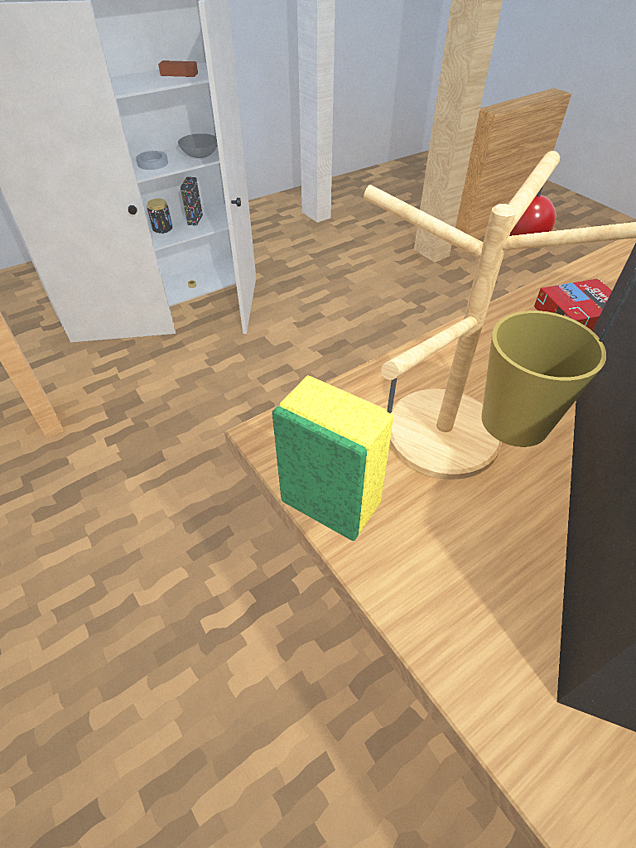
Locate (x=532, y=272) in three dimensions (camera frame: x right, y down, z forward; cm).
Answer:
(94.8, -67.3, 227.3)

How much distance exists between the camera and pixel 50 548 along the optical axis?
4.481ft

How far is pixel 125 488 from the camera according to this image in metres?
1.50

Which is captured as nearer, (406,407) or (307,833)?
(406,407)

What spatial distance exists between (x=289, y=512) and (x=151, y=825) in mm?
913

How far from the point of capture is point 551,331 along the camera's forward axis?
388mm

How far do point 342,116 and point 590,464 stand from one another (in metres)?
2.86

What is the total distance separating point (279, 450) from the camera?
31.4 cm

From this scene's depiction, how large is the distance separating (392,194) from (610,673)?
2.87 metres

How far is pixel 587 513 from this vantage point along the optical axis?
397 millimetres

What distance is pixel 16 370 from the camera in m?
1.42

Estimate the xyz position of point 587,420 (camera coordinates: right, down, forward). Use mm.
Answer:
(249, -3, 474)

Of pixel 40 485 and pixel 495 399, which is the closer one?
pixel 495 399

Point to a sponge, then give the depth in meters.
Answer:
[331,455], 0.284 meters

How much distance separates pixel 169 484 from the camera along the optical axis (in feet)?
4.94

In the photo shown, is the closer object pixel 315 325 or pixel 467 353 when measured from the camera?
pixel 467 353

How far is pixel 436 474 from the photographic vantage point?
0.47 meters

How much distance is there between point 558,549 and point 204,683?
97.2cm
